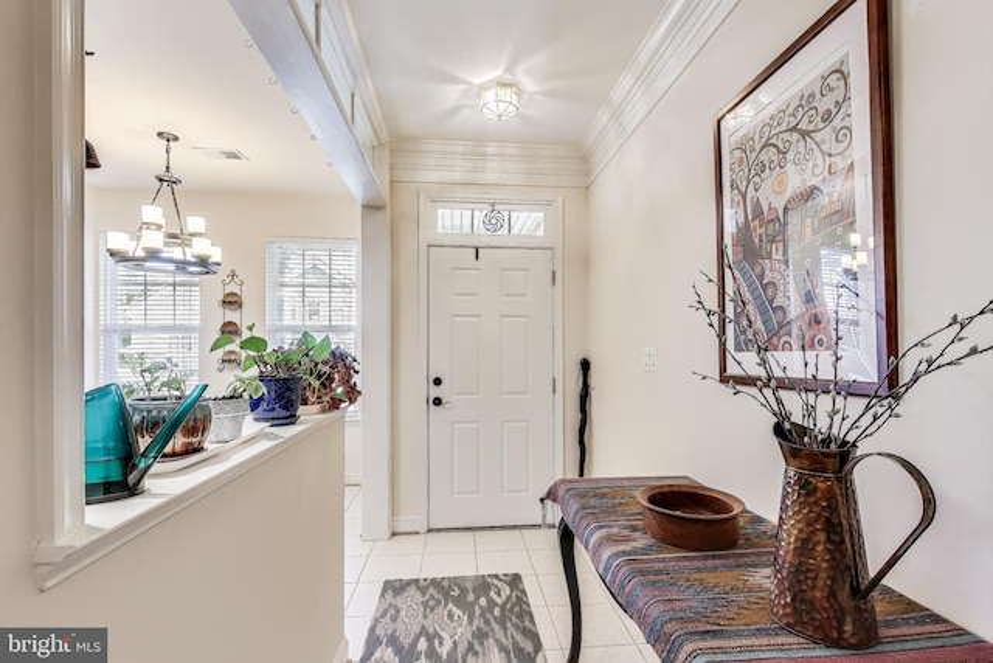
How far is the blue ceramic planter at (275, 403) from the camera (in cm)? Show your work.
Edge pixels: (249, 400), (300, 400)
Real size ≈ 16.4 cm
Size in the image = 300 − 249 = 51 px
Focal length ≈ 440 px
Distance = focal length × real size / size in the image = 440 × 16.4 / 51 = 141.5 cm
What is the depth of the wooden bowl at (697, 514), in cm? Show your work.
Edge pixels: (637, 500), (745, 508)
Real size ≈ 28.8 cm
Size in the image = √((745 − 637)² + (508 − 500)²) = 108 px
Distance = focal length × real size / size in the image = 440 × 28.8 / 108 = 117.3 cm
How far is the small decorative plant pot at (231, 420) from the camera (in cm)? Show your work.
Edge pixels: (226, 397), (226, 442)
Real size ≈ 12.0 cm
Size in the image = 442 − 397 = 45 px
Distance = focal length × real size / size in the image = 440 × 12.0 / 45 = 117.3 cm
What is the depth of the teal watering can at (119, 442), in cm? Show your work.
Edge pixels: (84, 395), (203, 394)
Real size ≈ 19.5 cm
Size in the image = √((203 − 84)² + (395 − 394)²) = 119 px
Distance = focal length × real size / size in the image = 440 × 19.5 / 119 = 72.1 cm
